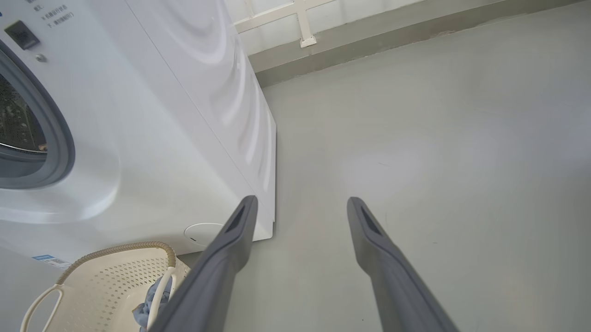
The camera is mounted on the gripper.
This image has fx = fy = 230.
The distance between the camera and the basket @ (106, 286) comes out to 46.2 cm.
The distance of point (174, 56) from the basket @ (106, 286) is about 50.3 cm.
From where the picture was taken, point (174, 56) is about 26.5 cm away.
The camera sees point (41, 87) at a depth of 23.3 cm.
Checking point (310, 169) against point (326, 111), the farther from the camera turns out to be point (326, 111).
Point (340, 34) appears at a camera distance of 95.4 cm.
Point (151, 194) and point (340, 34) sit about 95.1 cm from each other.
